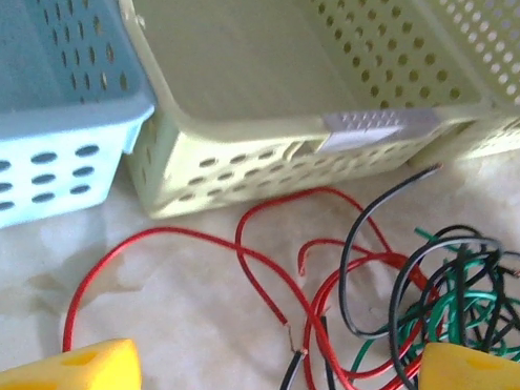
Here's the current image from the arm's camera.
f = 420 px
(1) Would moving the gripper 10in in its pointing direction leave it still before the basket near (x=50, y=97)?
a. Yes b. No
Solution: b
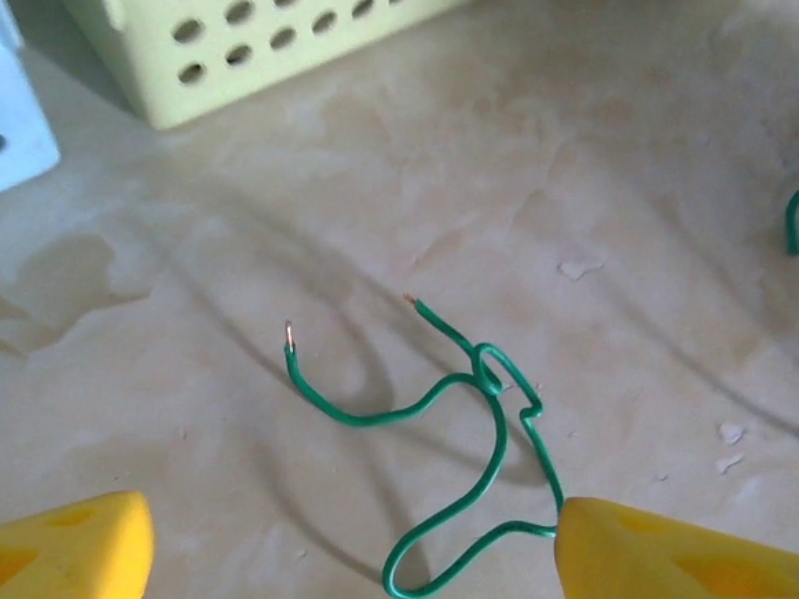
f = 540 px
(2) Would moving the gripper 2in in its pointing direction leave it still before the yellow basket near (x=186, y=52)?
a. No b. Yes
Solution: b
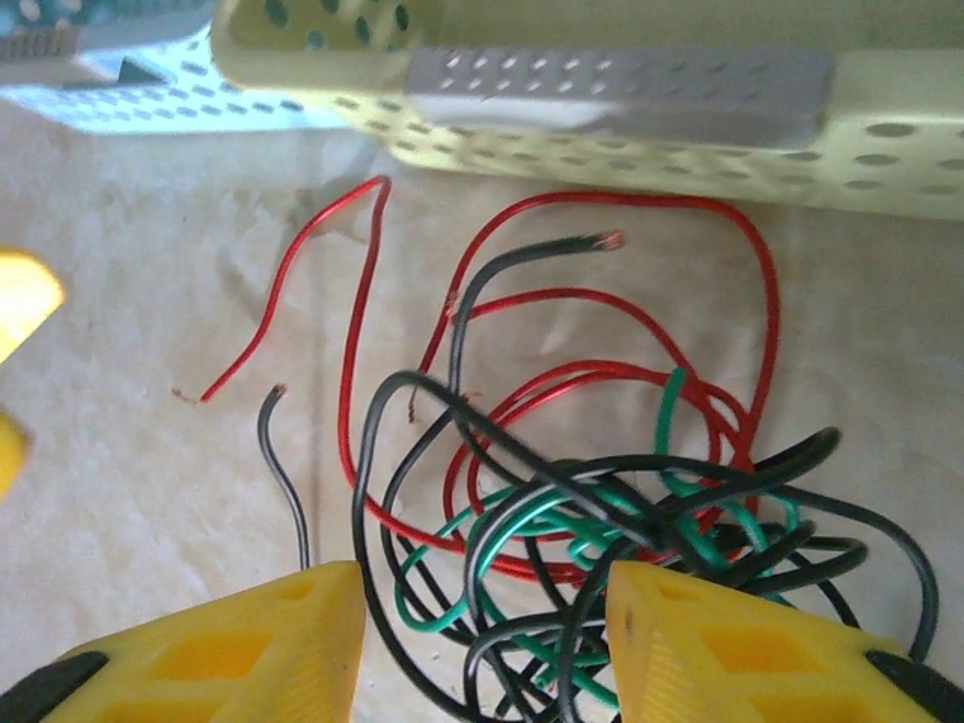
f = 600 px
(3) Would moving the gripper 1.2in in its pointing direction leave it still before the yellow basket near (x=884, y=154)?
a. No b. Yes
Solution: b
